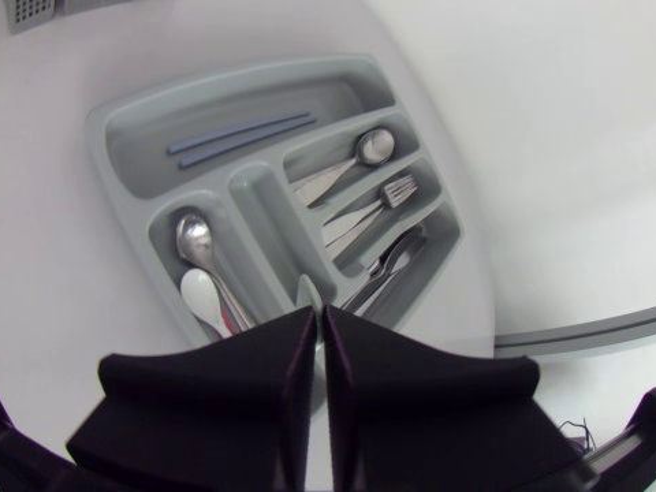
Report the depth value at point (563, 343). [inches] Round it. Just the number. 18
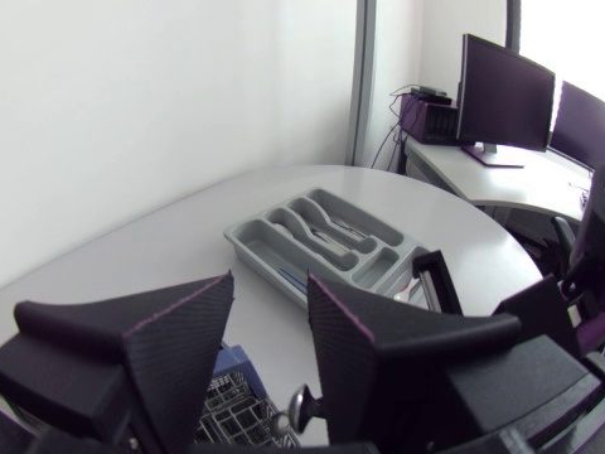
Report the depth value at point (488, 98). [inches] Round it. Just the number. 36
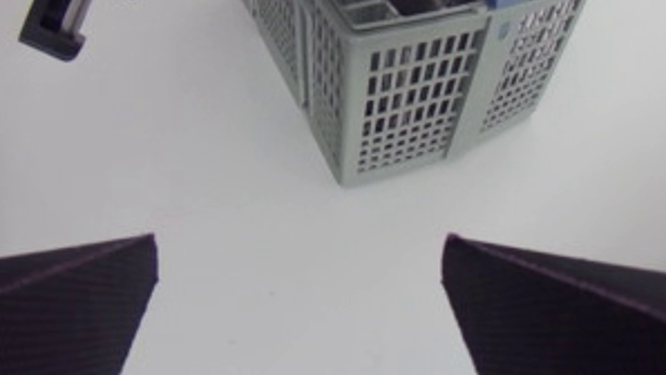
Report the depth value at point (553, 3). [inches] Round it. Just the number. 8
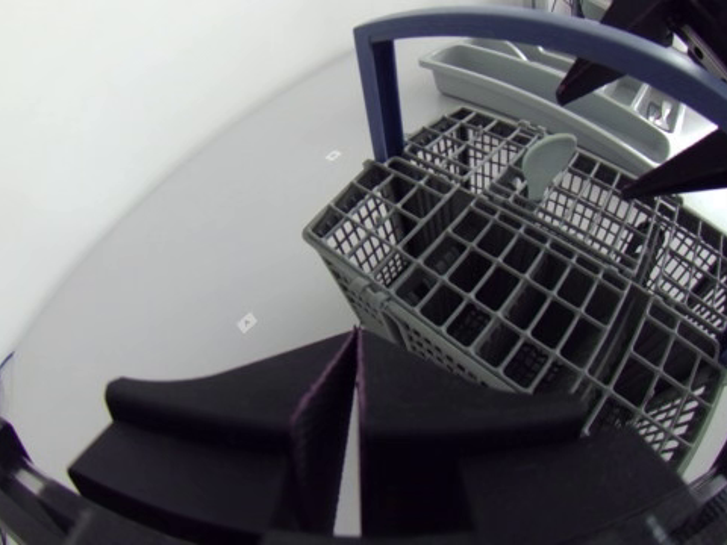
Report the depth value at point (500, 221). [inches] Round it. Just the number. 6
